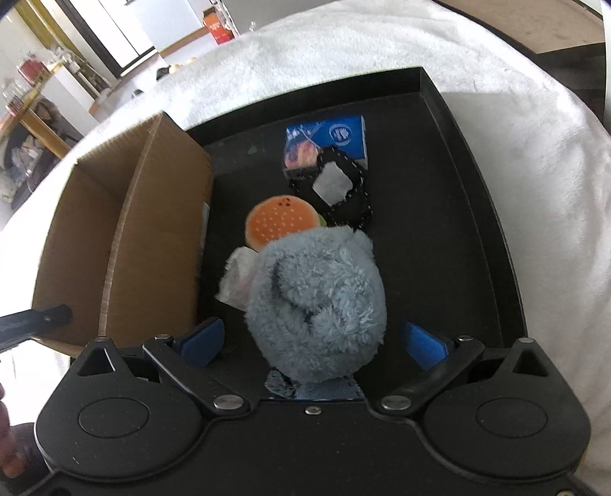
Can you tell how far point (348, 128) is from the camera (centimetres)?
~21.9 cm

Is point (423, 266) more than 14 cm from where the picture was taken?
Yes

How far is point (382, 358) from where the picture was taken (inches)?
~6.6 in

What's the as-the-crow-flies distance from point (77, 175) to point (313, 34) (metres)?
~0.415 m

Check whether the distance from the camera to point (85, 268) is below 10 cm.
No

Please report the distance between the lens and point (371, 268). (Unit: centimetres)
~13.9 cm

